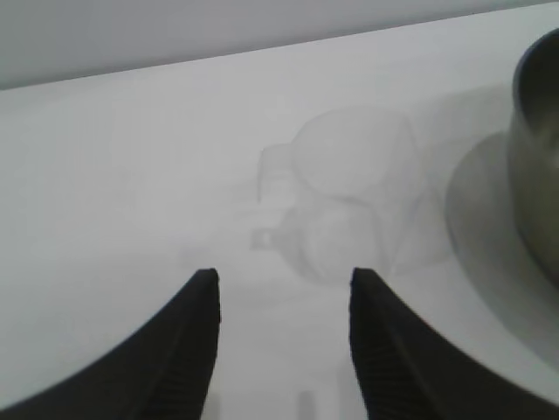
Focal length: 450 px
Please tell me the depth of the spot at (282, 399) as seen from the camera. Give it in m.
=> 0.212 m
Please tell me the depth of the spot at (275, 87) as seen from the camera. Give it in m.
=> 0.383 m
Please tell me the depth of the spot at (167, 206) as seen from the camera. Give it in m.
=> 0.293 m
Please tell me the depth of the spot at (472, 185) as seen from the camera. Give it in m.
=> 0.301 m
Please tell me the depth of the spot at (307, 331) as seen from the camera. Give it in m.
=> 0.234 m
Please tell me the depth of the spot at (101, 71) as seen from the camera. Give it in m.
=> 0.414 m
